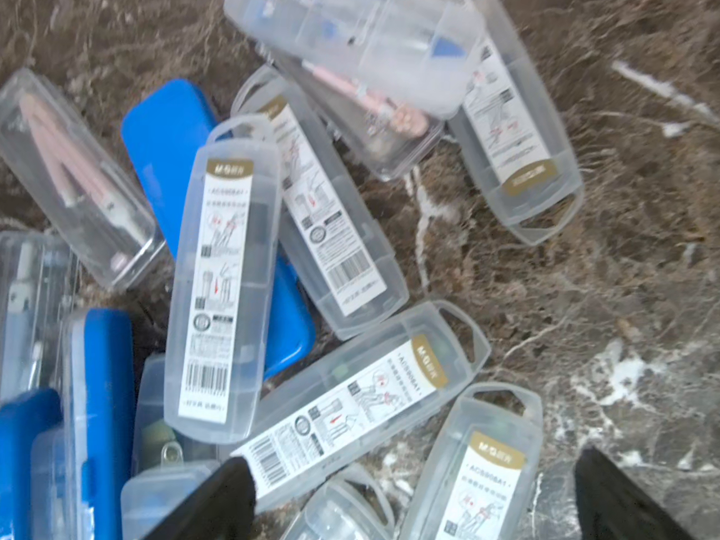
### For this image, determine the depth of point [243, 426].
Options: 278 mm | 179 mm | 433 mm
179 mm

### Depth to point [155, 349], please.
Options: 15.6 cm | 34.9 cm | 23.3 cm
23.3 cm

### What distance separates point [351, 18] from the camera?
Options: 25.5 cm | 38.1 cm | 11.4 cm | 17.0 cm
17.0 cm

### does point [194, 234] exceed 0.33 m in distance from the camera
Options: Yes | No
No

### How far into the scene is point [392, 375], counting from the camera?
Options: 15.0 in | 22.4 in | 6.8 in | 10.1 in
6.8 in

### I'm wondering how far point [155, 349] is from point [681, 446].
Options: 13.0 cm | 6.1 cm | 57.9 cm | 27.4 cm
27.4 cm

